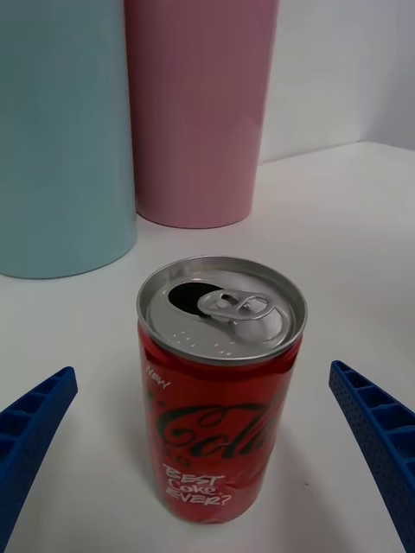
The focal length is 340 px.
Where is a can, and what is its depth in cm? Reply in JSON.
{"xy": [218, 359], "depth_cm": 8.9}
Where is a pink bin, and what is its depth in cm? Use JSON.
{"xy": [198, 91], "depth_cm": 29.7}
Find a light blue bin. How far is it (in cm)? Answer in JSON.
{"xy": [67, 185], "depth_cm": 25.2}
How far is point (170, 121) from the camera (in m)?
0.312
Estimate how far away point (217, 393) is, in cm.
9.4
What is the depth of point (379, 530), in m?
0.144
